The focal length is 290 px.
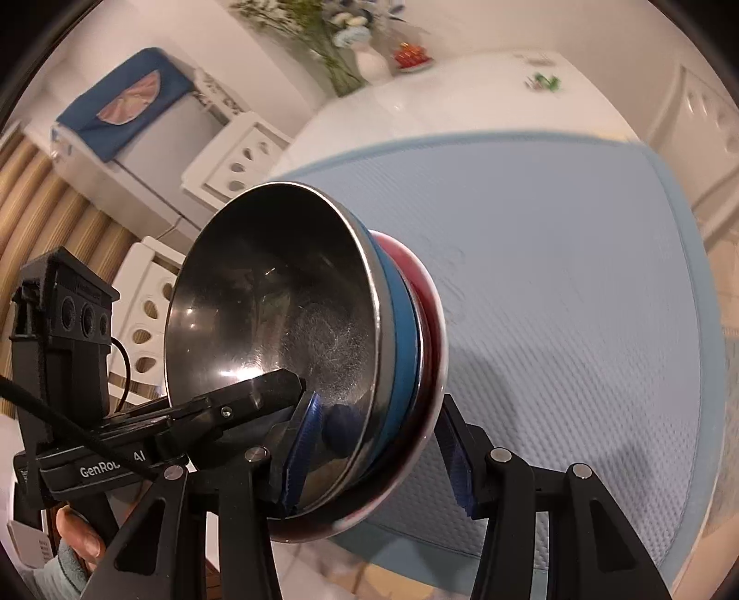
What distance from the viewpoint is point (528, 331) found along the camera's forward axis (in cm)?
19.0

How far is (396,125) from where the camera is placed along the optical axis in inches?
16.84

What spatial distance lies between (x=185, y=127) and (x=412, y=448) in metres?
1.35

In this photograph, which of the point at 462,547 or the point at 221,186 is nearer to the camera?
the point at 462,547

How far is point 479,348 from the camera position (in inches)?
8.06

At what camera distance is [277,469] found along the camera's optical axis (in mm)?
71

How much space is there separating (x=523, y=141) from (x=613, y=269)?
211 millimetres

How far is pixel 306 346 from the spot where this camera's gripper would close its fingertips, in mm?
45

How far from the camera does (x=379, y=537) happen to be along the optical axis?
172 millimetres

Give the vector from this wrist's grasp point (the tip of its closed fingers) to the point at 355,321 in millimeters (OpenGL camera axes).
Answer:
(-8, 39, -2)

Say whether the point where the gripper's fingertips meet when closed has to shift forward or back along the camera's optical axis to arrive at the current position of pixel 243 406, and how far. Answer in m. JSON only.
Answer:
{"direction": "back", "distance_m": 0.019}

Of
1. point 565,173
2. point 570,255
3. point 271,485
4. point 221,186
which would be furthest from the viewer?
point 221,186

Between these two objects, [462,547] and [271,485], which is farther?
[462,547]

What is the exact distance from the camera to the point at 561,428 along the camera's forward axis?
0.498ft

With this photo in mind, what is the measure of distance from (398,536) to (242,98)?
113.8 cm

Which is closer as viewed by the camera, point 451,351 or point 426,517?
point 426,517

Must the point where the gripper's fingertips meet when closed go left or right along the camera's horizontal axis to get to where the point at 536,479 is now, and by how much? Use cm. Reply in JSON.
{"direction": "right", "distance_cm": 4.7}

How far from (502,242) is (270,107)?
0.91 m

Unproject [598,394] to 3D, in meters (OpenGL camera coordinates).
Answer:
(0.157, -0.048, -0.146)

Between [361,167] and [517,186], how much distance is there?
0.24m

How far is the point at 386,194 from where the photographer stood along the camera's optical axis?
0.33 meters

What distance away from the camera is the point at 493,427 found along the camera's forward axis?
0.577 feet

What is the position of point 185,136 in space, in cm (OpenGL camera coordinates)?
(-76.4, 78.1, -78.8)

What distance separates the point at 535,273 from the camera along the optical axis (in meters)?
0.20

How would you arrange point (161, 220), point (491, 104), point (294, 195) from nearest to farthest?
1. point (294, 195)
2. point (491, 104)
3. point (161, 220)

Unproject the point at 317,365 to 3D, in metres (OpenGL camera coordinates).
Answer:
(-0.027, -0.020, -0.139)

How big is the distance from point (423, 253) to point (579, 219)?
16.1 cm
